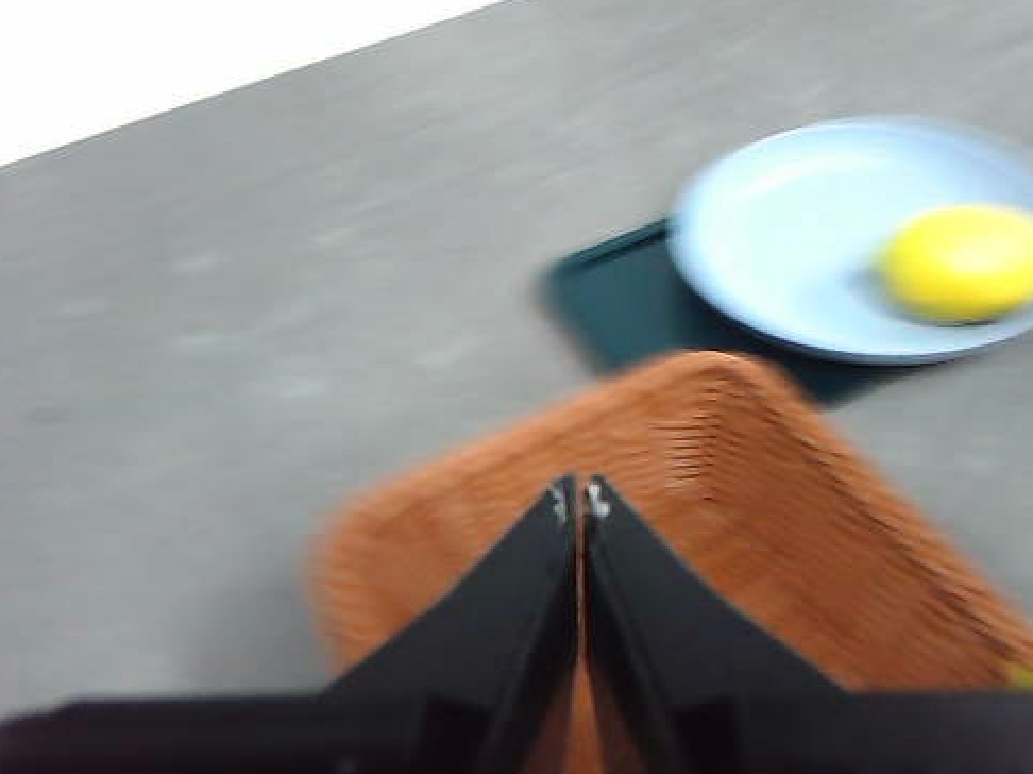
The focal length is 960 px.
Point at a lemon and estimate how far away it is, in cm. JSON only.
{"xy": [961, 264], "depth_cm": 46.6}
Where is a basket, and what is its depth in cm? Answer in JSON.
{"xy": [706, 439], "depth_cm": 42.1}
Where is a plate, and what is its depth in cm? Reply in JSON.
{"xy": [783, 226], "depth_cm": 57.3}
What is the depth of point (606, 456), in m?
0.40
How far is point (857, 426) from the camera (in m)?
0.46
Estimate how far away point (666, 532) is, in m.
0.42
